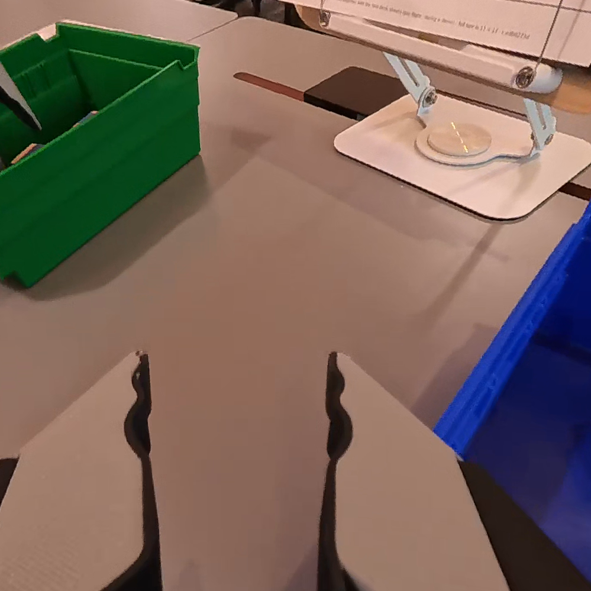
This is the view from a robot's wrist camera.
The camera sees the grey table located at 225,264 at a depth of 0.446 meters.
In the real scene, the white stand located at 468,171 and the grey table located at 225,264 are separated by 0.265 meters, point to point.
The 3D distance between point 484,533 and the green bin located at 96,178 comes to 0.460 meters.
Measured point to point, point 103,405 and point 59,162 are 0.371 meters apart.
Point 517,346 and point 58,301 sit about 0.362 meters from each other.
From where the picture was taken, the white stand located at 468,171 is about 0.537 meters away.
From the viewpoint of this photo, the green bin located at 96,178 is 0.455 meters away.
